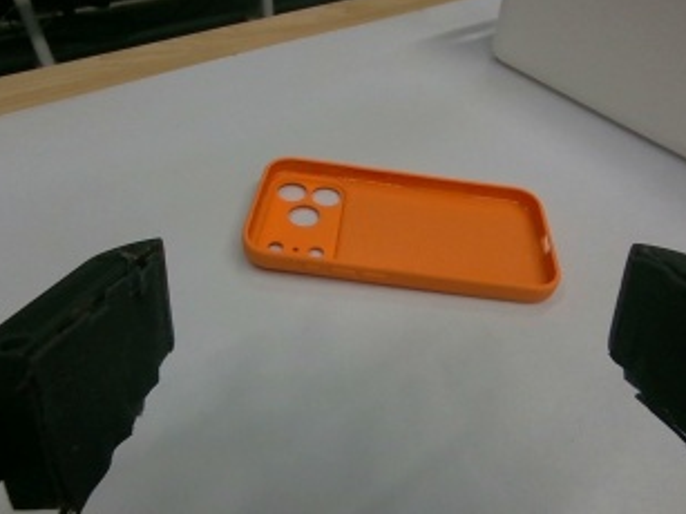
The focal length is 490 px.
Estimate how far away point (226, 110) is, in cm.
32.8
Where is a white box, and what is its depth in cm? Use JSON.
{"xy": [682, 54], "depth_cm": 28.8}
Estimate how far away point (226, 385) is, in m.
0.193
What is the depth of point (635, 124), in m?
0.329
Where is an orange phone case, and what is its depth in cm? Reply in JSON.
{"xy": [347, 222], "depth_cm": 25.7}
